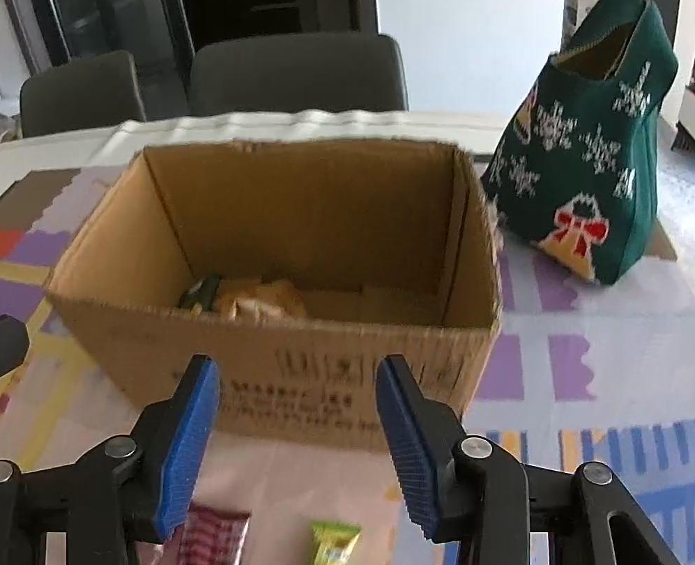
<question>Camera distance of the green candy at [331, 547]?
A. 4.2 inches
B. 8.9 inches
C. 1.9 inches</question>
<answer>B.</answer>
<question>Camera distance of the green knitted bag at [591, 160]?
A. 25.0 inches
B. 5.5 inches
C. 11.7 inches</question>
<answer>C.</answer>
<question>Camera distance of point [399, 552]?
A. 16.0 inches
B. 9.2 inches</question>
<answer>B.</answer>
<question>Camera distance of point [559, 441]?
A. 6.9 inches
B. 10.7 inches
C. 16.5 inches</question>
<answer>B.</answer>
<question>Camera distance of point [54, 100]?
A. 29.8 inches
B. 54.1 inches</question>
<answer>A.</answer>
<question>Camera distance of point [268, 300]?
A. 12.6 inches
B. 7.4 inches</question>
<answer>A.</answer>
